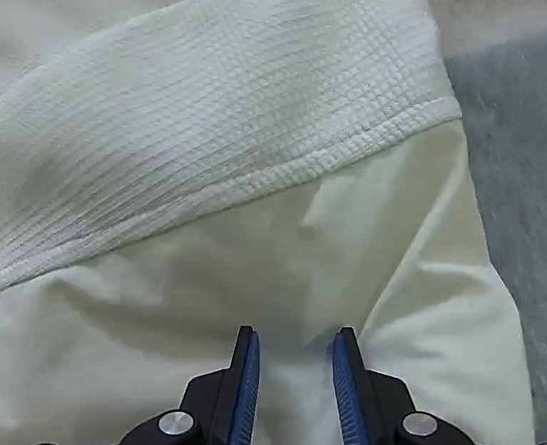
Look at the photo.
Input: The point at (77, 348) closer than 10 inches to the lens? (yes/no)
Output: Yes.
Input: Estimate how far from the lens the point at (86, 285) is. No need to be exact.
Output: ~5 inches.
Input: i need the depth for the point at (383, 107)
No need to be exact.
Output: ~5 inches.
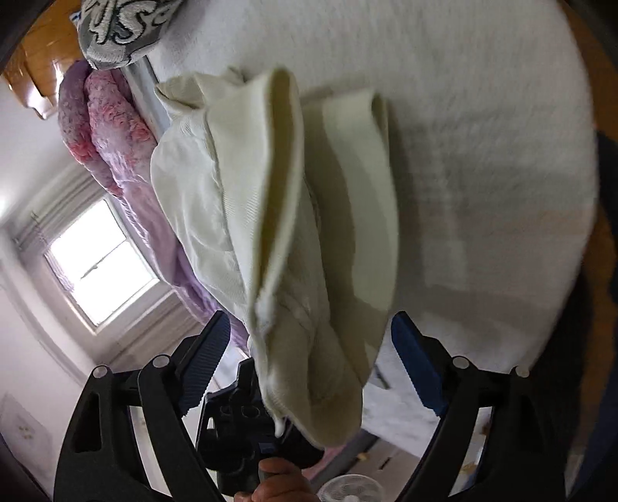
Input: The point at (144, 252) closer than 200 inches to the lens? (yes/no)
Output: Yes.
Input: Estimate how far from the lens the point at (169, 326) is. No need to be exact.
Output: ~103 inches.
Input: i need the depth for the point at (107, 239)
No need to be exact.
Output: ~83 inches.
